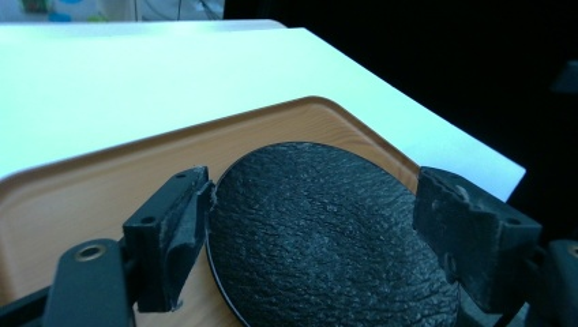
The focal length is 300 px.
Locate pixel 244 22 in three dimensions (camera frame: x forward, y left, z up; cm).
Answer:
(63.8, 9.6, 30.6)

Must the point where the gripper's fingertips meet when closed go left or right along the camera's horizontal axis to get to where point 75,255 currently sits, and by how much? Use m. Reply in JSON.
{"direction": "left", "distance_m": 0.054}

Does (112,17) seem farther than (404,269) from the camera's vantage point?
Yes

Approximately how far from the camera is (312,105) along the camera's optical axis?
420mm

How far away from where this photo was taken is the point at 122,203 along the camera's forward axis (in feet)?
0.77

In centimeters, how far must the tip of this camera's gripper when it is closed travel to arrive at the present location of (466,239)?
5.4

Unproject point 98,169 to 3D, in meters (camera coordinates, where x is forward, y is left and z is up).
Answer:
(0.250, 0.162, -0.005)

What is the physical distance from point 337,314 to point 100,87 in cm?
33.5

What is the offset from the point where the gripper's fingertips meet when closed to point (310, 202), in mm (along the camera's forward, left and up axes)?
(153, -9, -27)

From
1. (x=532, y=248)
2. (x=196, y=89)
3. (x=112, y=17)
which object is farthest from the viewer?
(x=112, y=17)

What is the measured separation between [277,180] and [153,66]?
0.836 ft

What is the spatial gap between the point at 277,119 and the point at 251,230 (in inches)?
7.22

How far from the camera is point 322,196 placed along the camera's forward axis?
0.28m

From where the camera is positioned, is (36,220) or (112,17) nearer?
(36,220)

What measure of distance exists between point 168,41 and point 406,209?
41.1cm

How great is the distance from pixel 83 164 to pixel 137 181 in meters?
0.04

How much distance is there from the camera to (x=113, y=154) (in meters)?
0.26

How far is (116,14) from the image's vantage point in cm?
160.4

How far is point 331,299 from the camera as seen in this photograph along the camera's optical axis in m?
0.21

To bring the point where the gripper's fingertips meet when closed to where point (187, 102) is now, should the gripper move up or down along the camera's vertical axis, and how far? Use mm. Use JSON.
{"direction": "up", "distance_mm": 80}

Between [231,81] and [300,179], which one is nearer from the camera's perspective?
[300,179]

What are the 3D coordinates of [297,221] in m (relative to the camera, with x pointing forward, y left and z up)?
(0.249, -0.007, -0.049)

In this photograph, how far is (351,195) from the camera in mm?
284

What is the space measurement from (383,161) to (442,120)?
0.672ft

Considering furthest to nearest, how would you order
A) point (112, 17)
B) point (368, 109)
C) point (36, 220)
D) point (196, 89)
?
point (112, 17), point (368, 109), point (196, 89), point (36, 220)

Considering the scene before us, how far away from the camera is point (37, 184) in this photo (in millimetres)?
224

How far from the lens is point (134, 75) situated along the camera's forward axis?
0.36m
